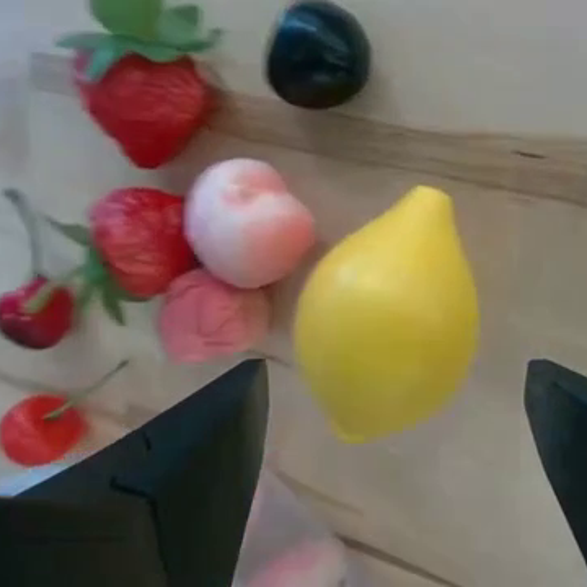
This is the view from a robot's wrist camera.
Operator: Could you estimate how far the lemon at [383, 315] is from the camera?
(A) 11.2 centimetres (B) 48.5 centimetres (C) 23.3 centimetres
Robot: A
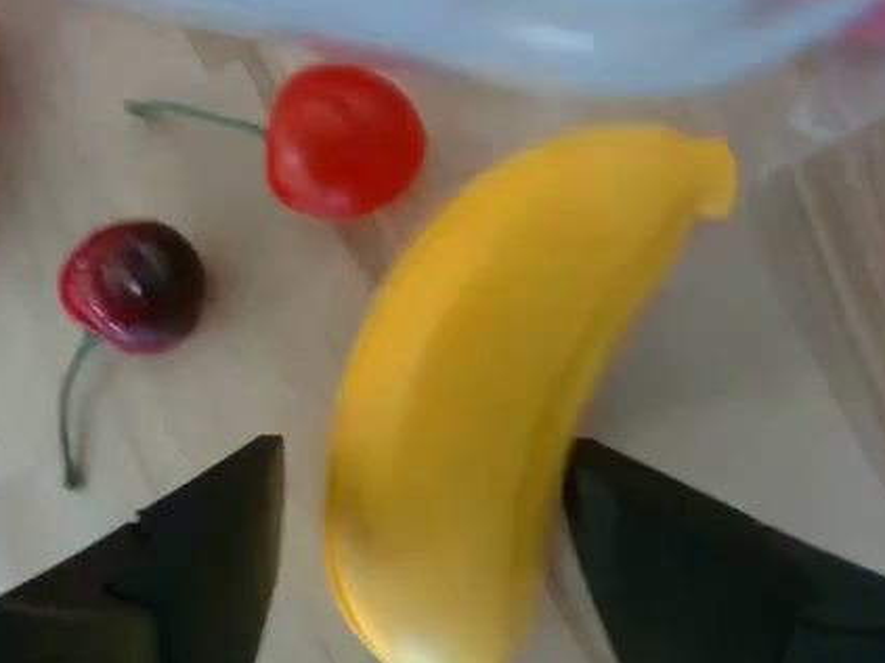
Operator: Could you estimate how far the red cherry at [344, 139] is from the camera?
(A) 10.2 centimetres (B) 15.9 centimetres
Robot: A
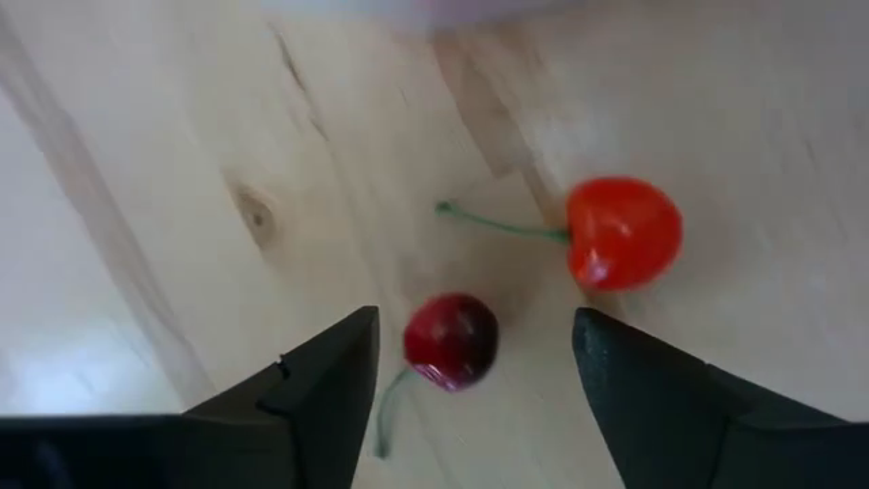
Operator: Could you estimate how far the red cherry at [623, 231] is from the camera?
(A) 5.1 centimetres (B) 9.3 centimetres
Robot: B
